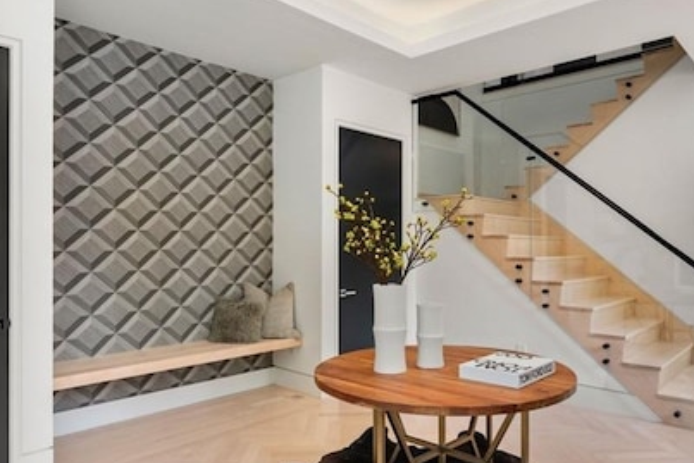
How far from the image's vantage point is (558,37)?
13.0ft

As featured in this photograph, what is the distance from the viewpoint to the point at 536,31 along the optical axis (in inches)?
153

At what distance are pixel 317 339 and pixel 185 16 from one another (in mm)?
2618

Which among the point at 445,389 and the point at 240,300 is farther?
the point at 240,300

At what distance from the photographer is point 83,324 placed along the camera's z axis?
395cm

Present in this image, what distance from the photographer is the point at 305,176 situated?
4820 mm

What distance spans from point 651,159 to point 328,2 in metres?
3.19

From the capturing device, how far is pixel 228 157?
4.81 metres

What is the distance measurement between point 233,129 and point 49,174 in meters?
1.90

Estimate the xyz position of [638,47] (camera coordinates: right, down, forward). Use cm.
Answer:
(245, -153, 451)

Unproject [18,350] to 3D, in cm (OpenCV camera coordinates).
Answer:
(-175, 65, 301)

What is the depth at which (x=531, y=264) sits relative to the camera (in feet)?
15.0

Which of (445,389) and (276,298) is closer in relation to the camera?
(445,389)

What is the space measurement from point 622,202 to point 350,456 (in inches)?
140

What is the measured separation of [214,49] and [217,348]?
232cm

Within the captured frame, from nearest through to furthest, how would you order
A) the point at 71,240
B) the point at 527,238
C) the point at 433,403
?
the point at 433,403, the point at 71,240, the point at 527,238

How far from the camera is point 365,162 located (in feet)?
16.7

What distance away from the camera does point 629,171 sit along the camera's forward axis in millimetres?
4969

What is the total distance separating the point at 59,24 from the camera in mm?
3931

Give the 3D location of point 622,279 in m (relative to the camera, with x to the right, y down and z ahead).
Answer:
(2.30, 0.40, 4.33)

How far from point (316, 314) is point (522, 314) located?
71.2 inches

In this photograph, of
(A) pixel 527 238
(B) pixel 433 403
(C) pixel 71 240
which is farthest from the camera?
(A) pixel 527 238

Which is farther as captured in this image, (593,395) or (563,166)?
(563,166)
